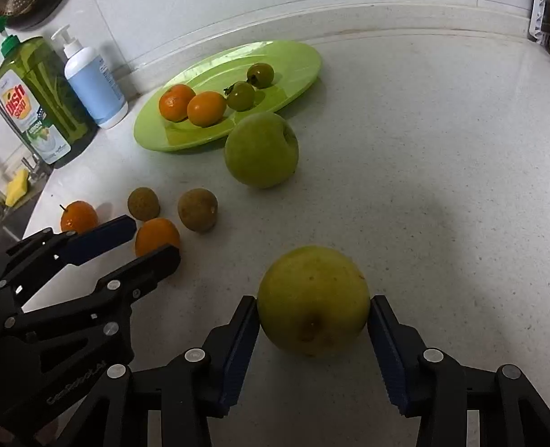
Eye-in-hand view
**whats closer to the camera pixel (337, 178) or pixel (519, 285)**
pixel (519, 285)

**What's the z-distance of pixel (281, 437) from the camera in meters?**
0.105

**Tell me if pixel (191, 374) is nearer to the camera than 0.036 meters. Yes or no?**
No

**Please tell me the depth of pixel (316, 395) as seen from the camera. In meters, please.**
0.113

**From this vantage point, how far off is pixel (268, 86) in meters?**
0.265

